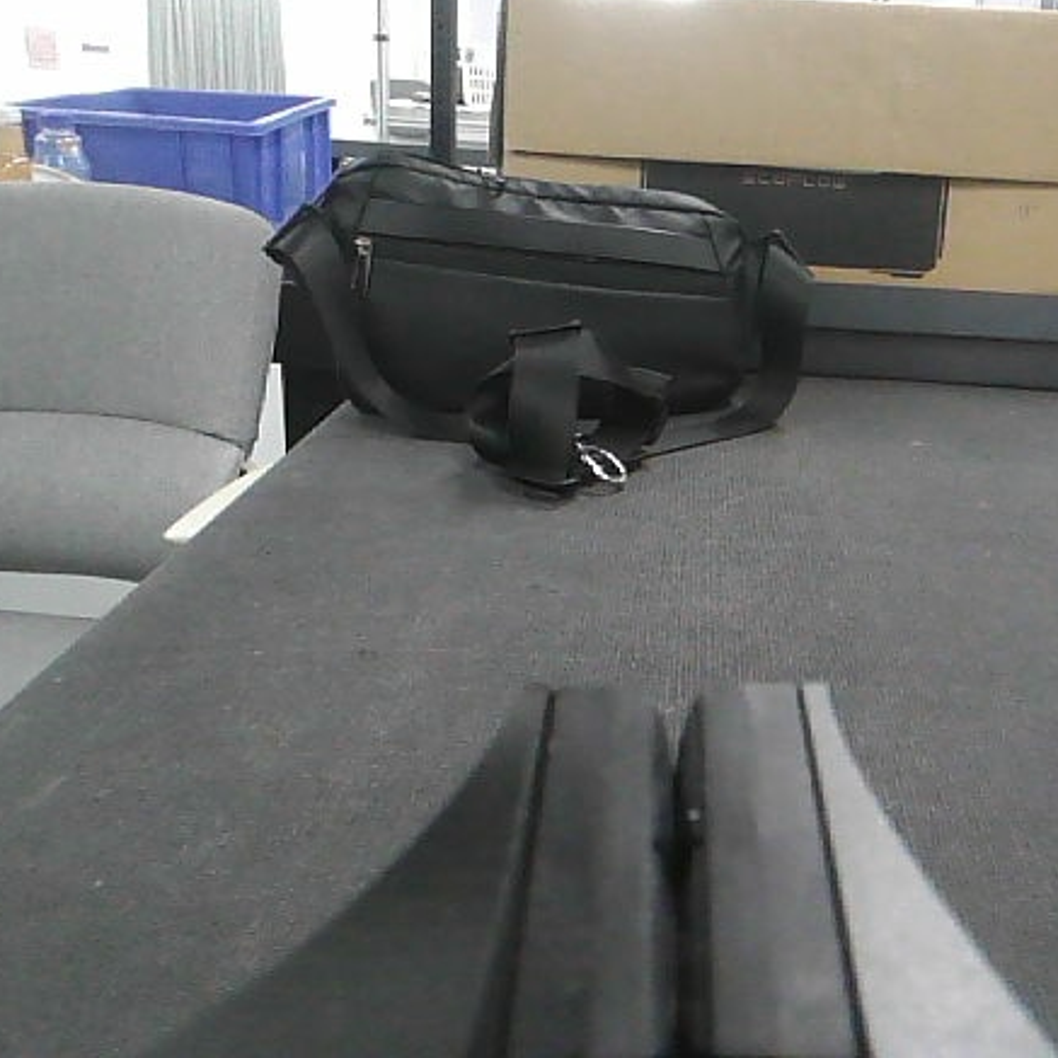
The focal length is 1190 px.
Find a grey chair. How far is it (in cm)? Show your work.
Location: (76, 381)
Endpoints: (92, 185), (92, 575)
Size in the image = 575 - 185 = 390 px
Physical size: about 39.1 cm
Depth = focal length * physical size / size in the image = 1190 * 39.1 / 390 = 119.3 cm
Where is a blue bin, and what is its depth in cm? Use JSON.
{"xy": [175, 139], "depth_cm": 145.3}
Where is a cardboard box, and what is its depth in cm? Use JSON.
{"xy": [802, 127], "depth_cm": 90.8}
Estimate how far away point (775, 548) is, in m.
0.598
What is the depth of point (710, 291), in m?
0.806
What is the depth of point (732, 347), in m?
0.816
